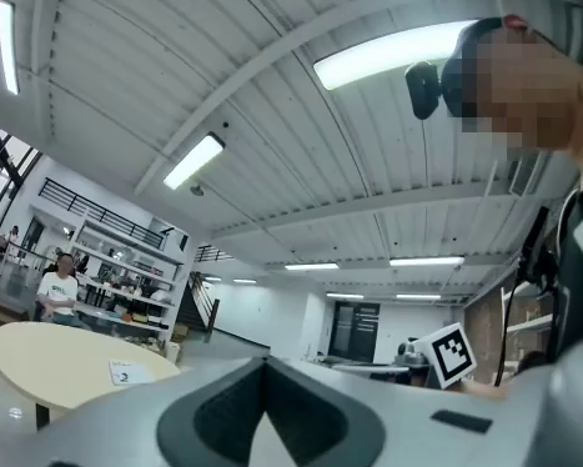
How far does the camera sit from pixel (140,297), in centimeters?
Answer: 222.2 cm
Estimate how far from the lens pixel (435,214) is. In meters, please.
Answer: 2.313 m
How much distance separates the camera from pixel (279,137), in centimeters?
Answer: 184.0 cm
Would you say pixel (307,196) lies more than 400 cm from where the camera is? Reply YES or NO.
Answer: NO
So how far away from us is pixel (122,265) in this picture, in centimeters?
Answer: 209.5 cm
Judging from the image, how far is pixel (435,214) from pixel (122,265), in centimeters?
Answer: 446.1 cm
